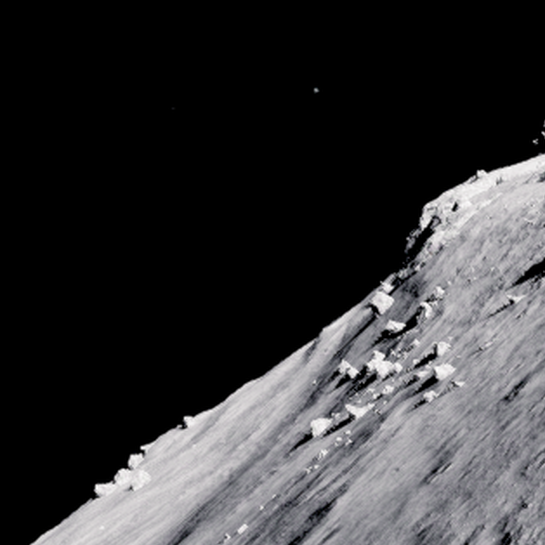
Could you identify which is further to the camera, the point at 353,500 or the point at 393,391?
the point at 393,391

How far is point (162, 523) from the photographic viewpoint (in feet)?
214

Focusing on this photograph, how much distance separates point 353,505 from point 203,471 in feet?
228

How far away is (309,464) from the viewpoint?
31557 mm

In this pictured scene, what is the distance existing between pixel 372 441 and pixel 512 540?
53.7 feet

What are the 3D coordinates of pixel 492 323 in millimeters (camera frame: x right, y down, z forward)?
(12955, 2935, 32090)

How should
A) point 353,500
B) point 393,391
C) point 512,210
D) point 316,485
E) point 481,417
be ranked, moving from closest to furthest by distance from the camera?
1. point 481,417
2. point 353,500
3. point 316,485
4. point 393,391
5. point 512,210

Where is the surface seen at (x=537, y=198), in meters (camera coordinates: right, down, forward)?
(31.24, -8.73, 62.84)

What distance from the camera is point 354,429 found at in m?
31.6

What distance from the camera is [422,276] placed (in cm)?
7625

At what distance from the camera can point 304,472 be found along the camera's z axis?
99.1 feet

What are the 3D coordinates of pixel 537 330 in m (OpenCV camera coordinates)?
(11.08, 2.38, 22.71)

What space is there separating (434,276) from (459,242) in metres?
8.34

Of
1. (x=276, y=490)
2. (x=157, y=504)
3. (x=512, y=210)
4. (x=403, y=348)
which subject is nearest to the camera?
(x=276, y=490)

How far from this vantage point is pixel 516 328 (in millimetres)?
26100

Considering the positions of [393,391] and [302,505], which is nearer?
[302,505]

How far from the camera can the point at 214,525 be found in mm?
37153

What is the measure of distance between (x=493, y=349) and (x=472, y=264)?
35.1 meters

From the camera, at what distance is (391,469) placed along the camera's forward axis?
18796 mm

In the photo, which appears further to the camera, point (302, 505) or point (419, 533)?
point (302, 505)

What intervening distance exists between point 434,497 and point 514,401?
170 inches

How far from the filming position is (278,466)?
4119 centimetres

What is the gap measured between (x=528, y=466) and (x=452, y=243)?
2737 inches
